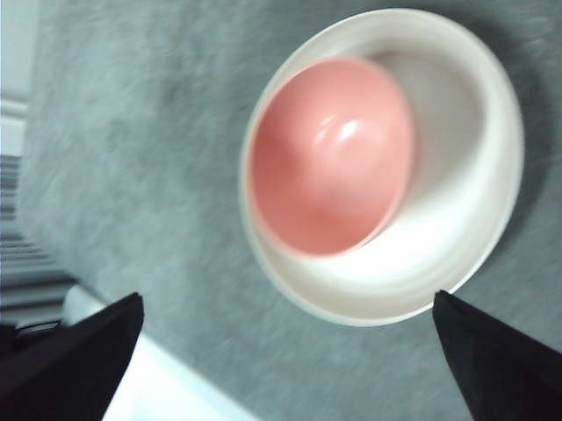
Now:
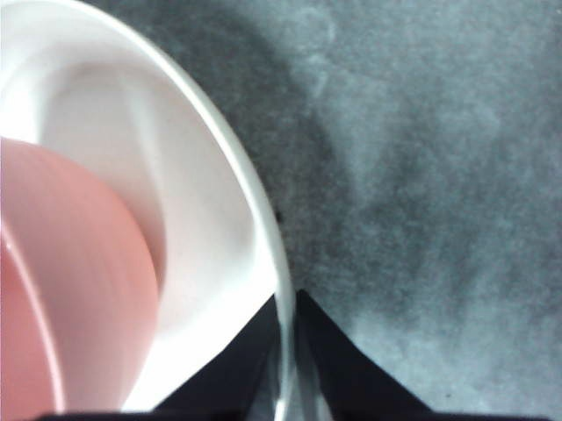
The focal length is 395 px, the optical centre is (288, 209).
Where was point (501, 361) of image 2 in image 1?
out of view
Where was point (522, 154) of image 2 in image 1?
out of view
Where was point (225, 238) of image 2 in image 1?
[466, 136]
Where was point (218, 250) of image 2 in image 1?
[459, 144]
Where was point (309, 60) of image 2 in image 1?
[533, 42]
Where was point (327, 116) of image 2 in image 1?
[542, 68]
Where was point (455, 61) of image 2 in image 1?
out of view
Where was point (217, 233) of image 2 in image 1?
[461, 134]
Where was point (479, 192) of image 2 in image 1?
out of view
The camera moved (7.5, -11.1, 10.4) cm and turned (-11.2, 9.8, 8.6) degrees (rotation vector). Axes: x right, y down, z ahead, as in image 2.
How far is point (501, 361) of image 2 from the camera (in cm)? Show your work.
In image 1: out of view, so can't triangulate
Depth ≈ 10.5 cm
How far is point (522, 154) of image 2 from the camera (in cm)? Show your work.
In image 1: out of view, so can't triangulate
Depth ≈ 9.2 cm
